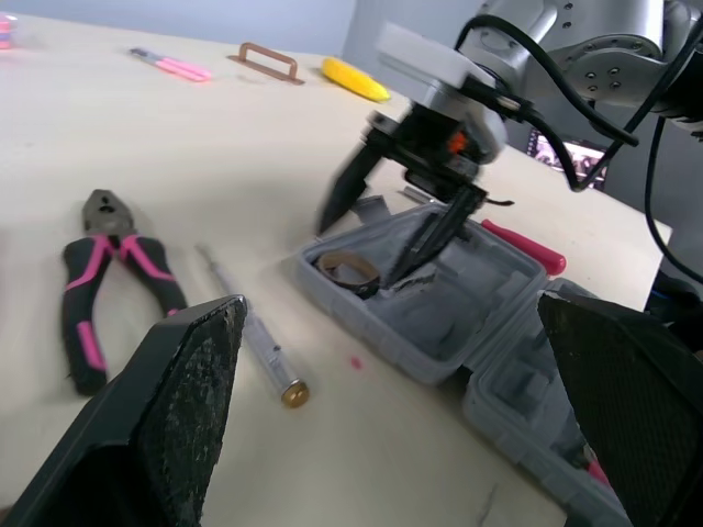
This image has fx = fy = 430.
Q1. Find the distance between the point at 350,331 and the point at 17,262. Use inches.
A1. 7.3 inches

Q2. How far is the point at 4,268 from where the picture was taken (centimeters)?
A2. 22.3 centimeters

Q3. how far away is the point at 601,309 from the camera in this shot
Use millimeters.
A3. 81 millimeters

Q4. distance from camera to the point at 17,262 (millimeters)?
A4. 228 millimeters

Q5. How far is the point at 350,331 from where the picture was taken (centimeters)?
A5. 25.7 centimeters

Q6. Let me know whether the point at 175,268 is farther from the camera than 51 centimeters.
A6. No

